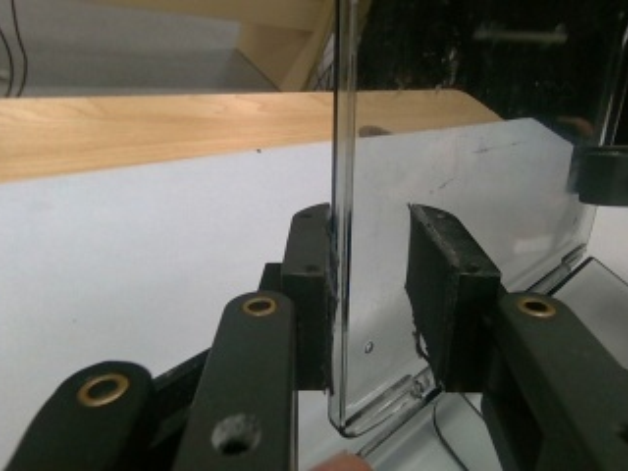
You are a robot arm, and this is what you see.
[request] depth from camera for the spot at (434, 171)
Give it in millimeters. Tell me briefly.
[reply] Maybe 116 mm.
[request] From where the camera stands, is the spot at (397, 438) or the spot at (128, 181) closer? Tell me briefly.
[reply] The spot at (397, 438), I think.
[request] Which one is more in the foreground, the spot at (148, 426) or the spot at (42, 20)? Tell me briefly.
[reply] the spot at (148, 426)
[request] Is the spot at (328, 20) further back in the scene than the spot at (275, 366)? Yes or no?
[reply] yes
[request] Can you estimate how far the spot at (397, 438) is from the spot at (128, 181) in millimeters? Tell me briefly.
[reply] I'd say 167 mm.
[request] The spot at (434, 171) is how far from the spot at (42, 20) in millimeters? Tell me briefly.
[reply] ~2123 mm
